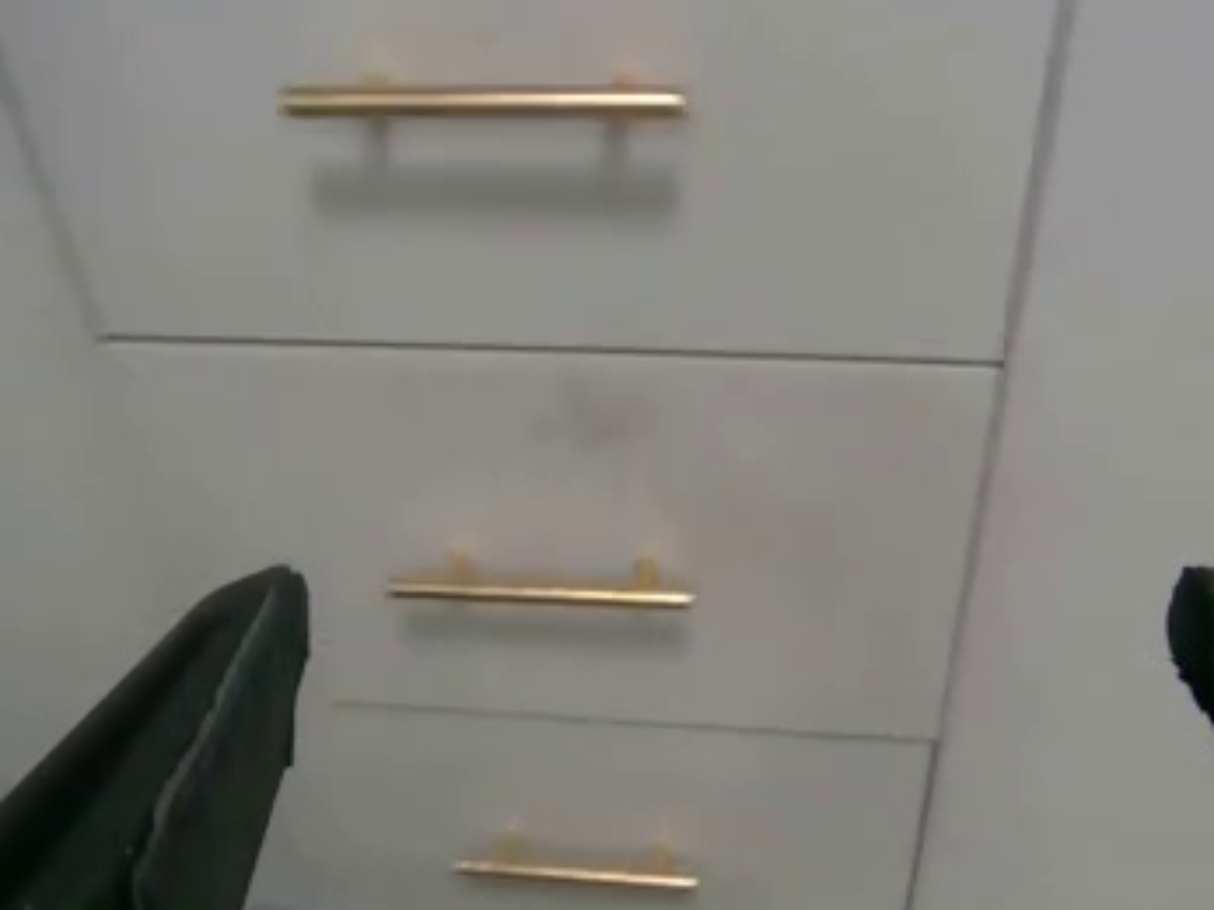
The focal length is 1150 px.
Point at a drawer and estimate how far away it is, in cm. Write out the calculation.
Location: (788, 225)
Opposite edges: (47, 178), (1026, 178)
Size in the image = 1026 - 47 = 979 px
True size ~ 39.8 cm
Depth = focal length * true size / size in the image = 1150 * 39.8 / 979 = 46.8 cm
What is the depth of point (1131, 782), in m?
0.65
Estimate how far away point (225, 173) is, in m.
0.47
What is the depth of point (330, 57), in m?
0.43
